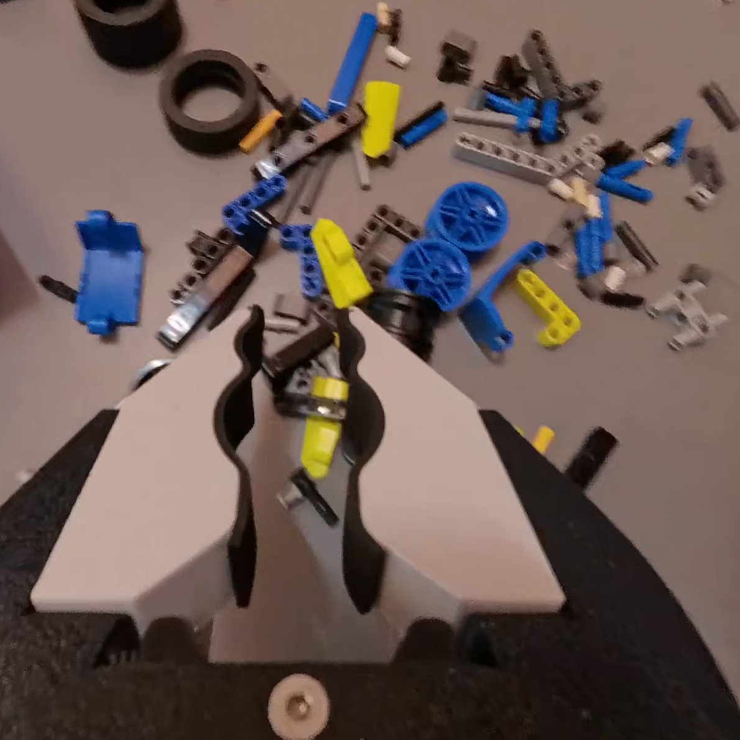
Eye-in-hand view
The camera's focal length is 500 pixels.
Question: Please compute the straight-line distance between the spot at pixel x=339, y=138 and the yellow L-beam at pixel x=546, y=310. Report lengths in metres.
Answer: 0.113 m.

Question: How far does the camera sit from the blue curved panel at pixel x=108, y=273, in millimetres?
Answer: 190 mm.

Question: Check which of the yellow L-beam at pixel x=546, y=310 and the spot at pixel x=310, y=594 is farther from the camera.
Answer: The yellow L-beam at pixel x=546, y=310.

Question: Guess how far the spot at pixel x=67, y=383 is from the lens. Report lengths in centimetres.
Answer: 18.1 cm.

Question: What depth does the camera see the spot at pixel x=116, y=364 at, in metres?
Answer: 0.186 m.

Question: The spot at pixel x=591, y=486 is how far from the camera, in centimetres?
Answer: 21.1 cm.

